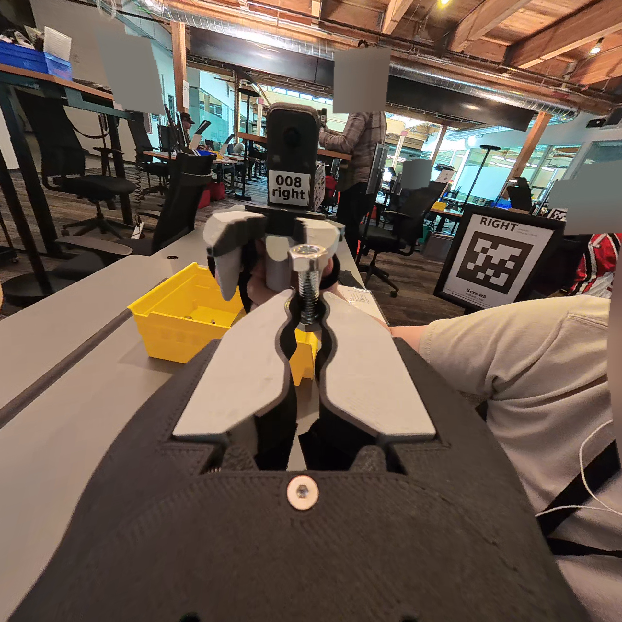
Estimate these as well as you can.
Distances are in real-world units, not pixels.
The spot at pixel <161, 433> and the spot at pixel <445, 236> are 4.63 m apart.
distance from the spot at pixel <229, 44> to the spot at pixel <165, 340> is roughly 6.66 m
Of the spot at pixel <445, 236> and the spot at pixel <161, 433>, nearest the camera position is the spot at pixel <161, 433>.
The camera's distance to the spot at pixel <232, 516> comes out to 0.05 m.
The scene depth at the spot at pixel <482, 97> is 4.93 m.
The estimated depth of the spot at pixel <165, 340> from the camera is 0.41 m.
